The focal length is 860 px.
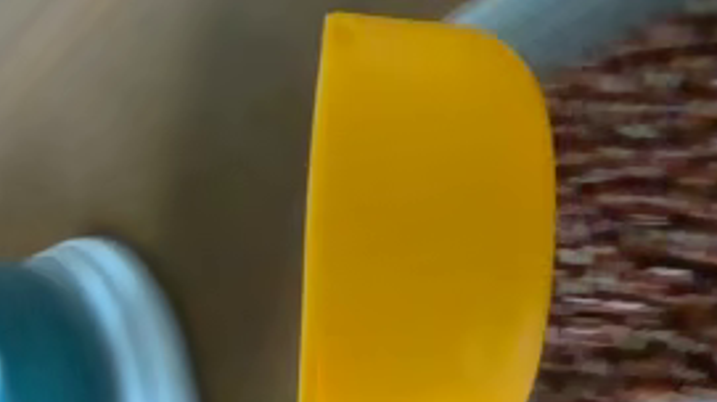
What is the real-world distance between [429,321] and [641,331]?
0.134m

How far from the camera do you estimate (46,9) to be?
511 mm

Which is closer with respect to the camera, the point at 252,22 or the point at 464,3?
the point at 464,3

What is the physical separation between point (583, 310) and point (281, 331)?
0.178m

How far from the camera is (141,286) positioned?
426mm

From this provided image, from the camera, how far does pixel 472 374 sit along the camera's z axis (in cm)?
10.4

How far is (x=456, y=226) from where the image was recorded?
104mm

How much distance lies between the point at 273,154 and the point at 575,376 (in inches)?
7.30

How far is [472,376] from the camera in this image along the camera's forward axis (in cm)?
10.4

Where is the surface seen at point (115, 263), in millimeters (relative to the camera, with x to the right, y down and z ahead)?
(-124, 32, 433)

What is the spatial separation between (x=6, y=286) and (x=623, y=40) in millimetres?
294

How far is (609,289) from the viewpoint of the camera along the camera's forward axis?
22.2 cm

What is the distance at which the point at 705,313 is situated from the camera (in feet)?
0.683

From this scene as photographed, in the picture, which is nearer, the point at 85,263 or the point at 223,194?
the point at 223,194

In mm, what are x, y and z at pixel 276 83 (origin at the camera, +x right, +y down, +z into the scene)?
(-35, -50, 371)

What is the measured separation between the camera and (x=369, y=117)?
10.5 centimetres

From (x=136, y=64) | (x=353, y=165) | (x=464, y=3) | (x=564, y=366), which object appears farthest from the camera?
(x=136, y=64)

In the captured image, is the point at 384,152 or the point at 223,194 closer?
the point at 384,152

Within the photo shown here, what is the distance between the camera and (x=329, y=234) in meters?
0.099

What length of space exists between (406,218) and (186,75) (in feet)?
1.087

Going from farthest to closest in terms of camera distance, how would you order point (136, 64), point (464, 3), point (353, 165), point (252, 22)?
point (136, 64) → point (252, 22) → point (464, 3) → point (353, 165)

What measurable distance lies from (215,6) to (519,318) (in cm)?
32.1

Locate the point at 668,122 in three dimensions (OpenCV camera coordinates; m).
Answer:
(0.073, -0.018, 0.209)
